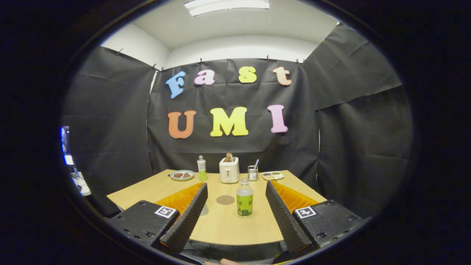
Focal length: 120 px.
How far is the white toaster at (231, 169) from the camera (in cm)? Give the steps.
Actual span ~ 12.5 cm
Edge pixels: (220, 171), (239, 169)
Apparent span = sqrt((239 - 220)**2 + (171 - 169)**2) = 19 px
Distance from the camera = focal length * actual span / apparent span = 120 * 12.5 / 19 = 78.9 cm
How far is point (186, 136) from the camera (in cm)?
105.2
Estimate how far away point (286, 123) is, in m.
1.034
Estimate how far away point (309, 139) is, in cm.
98.8
